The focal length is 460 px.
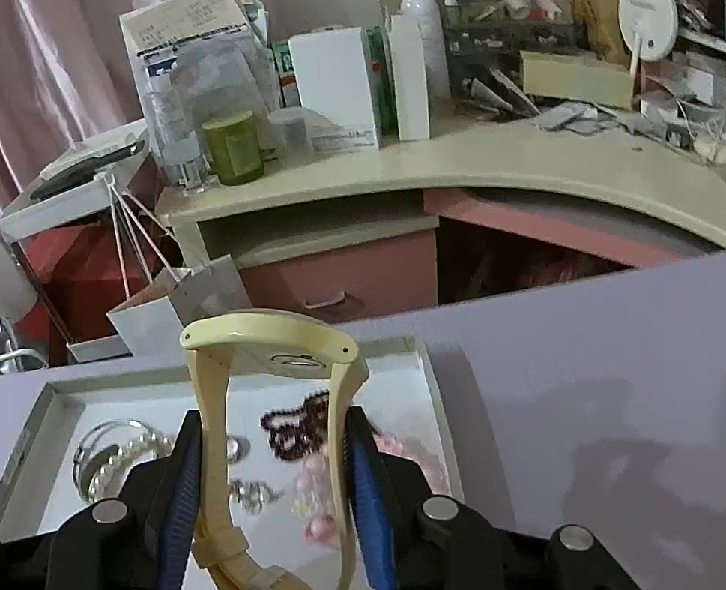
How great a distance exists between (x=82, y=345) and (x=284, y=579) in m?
0.711

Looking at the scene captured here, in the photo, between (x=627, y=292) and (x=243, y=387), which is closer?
(x=243, y=387)

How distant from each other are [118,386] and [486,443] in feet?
0.874

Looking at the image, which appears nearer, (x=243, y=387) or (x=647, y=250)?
(x=243, y=387)

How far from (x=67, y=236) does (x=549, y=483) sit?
79.5cm

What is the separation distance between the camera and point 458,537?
71 mm

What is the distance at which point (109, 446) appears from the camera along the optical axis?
273 mm

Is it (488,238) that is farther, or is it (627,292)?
(488,238)

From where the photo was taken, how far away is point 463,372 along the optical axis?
0.311 m

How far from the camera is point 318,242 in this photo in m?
0.679

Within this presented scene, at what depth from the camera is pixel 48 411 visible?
29.7 cm

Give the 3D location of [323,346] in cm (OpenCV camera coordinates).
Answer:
(-0.9, 1.2, 11.0)

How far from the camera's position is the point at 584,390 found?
0.930 feet

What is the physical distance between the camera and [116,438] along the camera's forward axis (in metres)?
0.287

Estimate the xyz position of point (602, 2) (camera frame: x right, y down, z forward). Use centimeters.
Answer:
(51.4, -57.6, 70.4)

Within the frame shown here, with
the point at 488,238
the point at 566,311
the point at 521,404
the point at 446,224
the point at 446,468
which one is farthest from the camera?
the point at 488,238

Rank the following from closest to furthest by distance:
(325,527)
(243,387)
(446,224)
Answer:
(325,527)
(243,387)
(446,224)

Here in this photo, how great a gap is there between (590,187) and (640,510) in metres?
0.438

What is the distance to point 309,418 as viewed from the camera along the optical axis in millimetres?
285

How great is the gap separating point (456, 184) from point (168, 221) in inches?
15.50

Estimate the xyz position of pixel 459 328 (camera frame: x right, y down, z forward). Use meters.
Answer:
(0.074, 0.025, 0.346)

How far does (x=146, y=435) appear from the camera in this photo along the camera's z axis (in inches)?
11.27

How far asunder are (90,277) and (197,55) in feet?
1.228
